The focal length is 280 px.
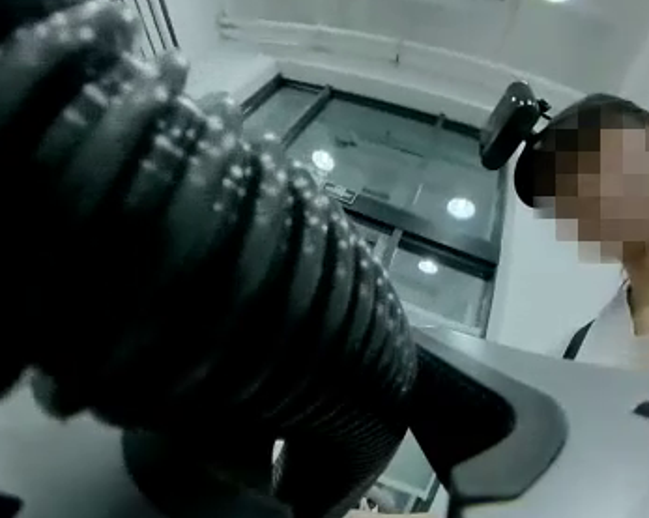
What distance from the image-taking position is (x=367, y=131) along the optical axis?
345.1 centimetres

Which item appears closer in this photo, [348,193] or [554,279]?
[554,279]

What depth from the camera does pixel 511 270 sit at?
77.92 inches

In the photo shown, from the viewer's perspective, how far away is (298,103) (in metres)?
3.819

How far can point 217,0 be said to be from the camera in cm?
339.5

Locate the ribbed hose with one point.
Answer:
[122,221]

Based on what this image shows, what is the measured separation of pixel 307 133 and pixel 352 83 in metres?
1.090

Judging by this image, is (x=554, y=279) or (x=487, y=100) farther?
(x=487, y=100)

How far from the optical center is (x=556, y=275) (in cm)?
190.9

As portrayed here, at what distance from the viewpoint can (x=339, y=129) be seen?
3485 millimetres

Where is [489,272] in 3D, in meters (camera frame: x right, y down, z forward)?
(1.480, 0.170, 2.378)

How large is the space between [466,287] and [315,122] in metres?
2.822

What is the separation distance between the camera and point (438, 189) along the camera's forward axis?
9.699 ft

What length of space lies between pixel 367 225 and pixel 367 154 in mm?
1172

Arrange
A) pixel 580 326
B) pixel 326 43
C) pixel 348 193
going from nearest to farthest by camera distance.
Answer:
pixel 580 326
pixel 348 193
pixel 326 43

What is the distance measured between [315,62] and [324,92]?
0.520m

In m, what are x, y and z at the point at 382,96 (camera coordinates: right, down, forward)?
(0.824, -2.306, 3.543)

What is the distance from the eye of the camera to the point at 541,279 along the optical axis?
191.3 cm
